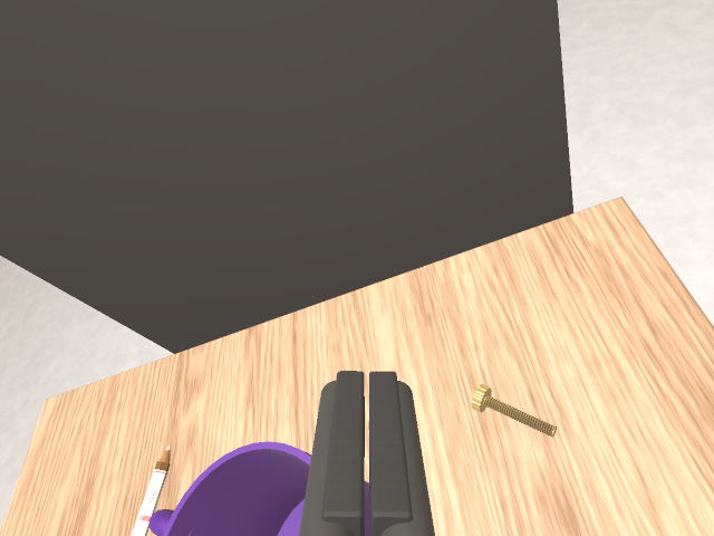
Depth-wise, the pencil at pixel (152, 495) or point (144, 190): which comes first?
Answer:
pencil at pixel (152, 495)
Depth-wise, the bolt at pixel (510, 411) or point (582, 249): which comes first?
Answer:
bolt at pixel (510, 411)
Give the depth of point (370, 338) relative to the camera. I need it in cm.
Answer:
30.5
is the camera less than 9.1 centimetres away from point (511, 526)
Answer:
No.
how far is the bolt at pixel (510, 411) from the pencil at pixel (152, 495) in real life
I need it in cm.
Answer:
23.8
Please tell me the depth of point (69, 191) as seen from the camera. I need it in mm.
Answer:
385
